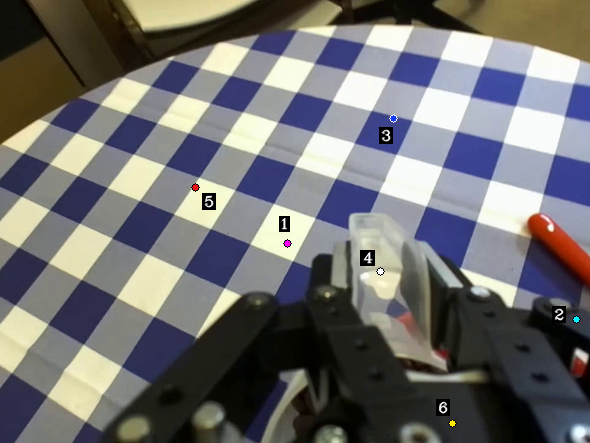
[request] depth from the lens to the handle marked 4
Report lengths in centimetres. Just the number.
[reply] 16.2
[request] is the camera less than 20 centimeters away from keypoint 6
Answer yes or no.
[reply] yes
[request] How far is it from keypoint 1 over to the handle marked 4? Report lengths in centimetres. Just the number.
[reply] 22.5
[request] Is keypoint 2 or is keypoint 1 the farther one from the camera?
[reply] keypoint 1
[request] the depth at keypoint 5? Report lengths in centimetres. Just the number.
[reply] 43.0
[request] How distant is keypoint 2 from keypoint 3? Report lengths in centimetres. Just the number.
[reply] 34.2
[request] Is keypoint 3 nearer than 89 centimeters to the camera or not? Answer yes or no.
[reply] yes
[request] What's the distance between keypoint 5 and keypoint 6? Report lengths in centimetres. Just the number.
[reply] 37.2
